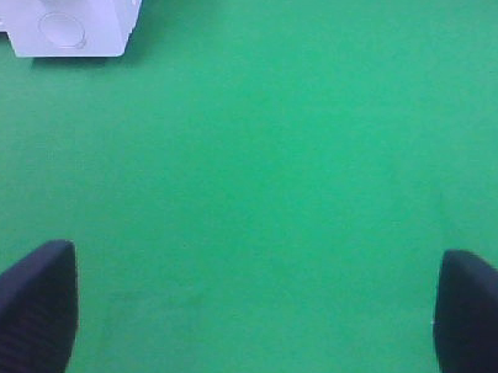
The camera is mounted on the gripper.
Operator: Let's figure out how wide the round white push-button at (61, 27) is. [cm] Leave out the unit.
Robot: 3.5
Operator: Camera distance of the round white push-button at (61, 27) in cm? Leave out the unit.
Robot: 49.6
